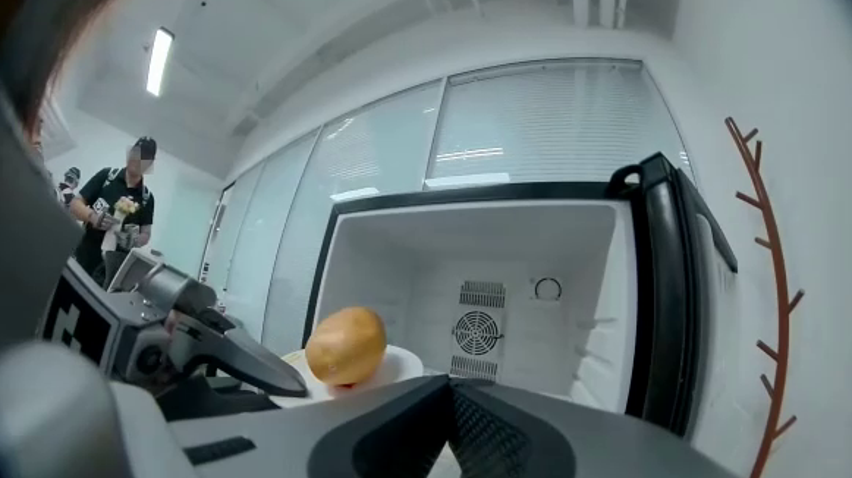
(1) Work out how far the round fan vent is from the camera's viewpoint.
[A] 40cm
[B] 17cm
[C] 11cm
[D] 26cm
Solution: [A] 40cm
(2) Please report the distance between the lens and the food at (346, 345).
[A] 11cm
[B] 16cm
Solution: [B] 16cm
(3) What's the minimum gripper opening that fits around the round fan vent?
[A] 8cm
[B] 13cm
Solution: [A] 8cm
